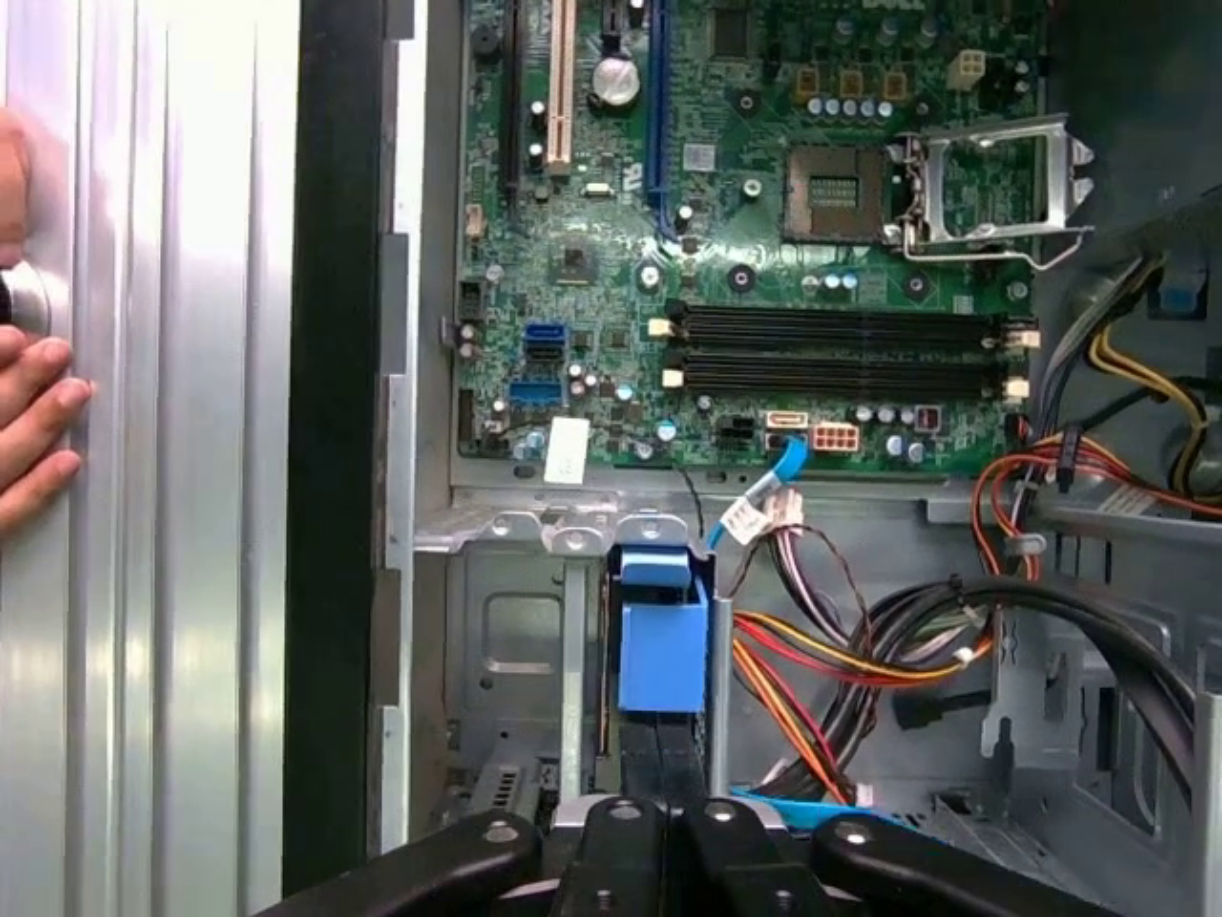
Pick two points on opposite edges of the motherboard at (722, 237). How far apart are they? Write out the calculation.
Actual size ≈ 23.3 cm
Edge pixels: (461, 237), (1022, 237)
Size in pixels = 1022 − 461 = 561 px
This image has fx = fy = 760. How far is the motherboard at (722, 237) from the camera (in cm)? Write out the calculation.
Depth = focal length × actual size / size in pixels = 760 × 23.3 / 561 = 31.6 cm
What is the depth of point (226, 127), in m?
0.341
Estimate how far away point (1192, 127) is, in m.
0.246
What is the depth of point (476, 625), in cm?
34.1
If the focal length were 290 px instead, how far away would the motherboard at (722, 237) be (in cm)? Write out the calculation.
Depth = focal length × actual size / size in pixels = 290 × 23.3 / 561 = 12.0 cm
